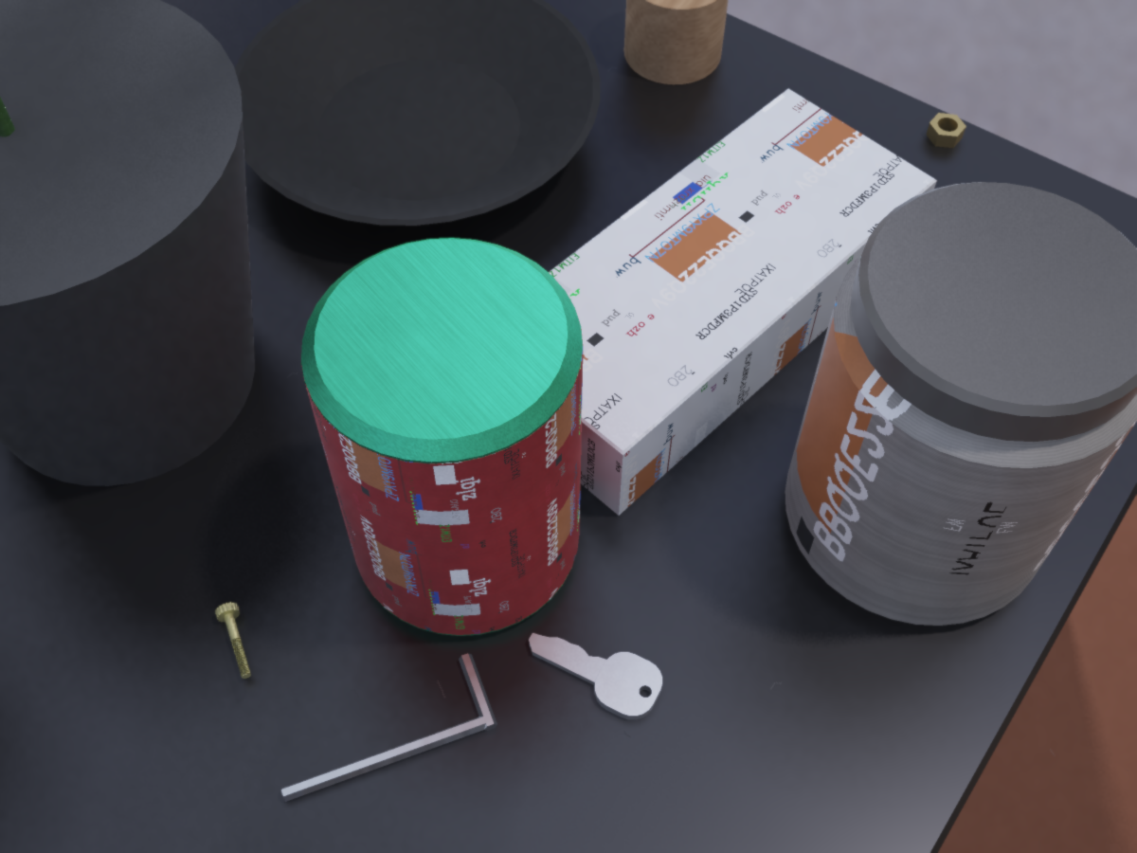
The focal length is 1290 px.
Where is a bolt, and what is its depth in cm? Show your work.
Pixel: (229, 617)
Opposite edges: (225, 604), (243, 678)
Span in pixels = √((243 − 225)² + (678 − 604)²) = 76 px
True span ≈ 2.5 cm
Depth = focal length × true span / span in pixels = 1290 × 2.5 / 76 = 42.4 cm
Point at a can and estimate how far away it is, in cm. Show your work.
Pixel: (452, 429)
Opposite edges: (319, 434), (581, 439)
Span in pixels = √((581 − 319)² + (439 − 434)²) = 262 px
True span ≈ 7.1 cm
Depth = focal length × true span / span in pixels = 1290 × 7.1 / 262 = 35.0 cm
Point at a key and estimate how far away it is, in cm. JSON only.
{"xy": [605, 675], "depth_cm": 39.6}
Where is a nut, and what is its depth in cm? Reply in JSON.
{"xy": [947, 125], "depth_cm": 53.3}
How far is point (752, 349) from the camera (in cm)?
42.9
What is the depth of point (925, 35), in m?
0.907
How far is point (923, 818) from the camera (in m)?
0.375
